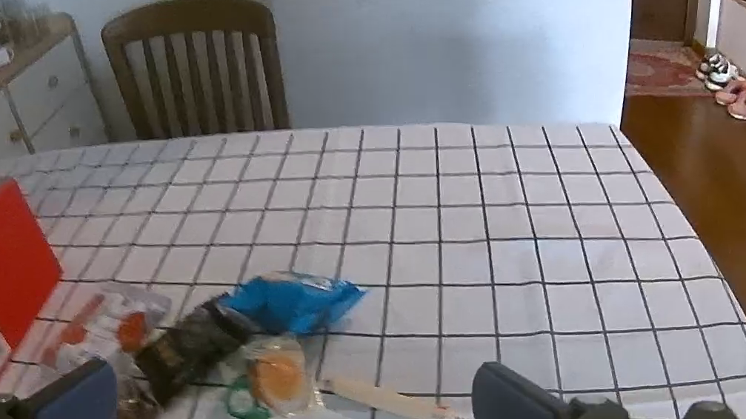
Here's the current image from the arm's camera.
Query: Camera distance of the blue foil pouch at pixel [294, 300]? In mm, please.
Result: 340 millimeters
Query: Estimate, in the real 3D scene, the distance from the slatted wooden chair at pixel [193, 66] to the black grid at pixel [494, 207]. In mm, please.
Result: 920 millimeters
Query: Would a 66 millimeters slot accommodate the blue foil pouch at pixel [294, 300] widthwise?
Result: yes
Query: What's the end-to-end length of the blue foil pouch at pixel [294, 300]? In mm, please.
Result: 90 millimeters
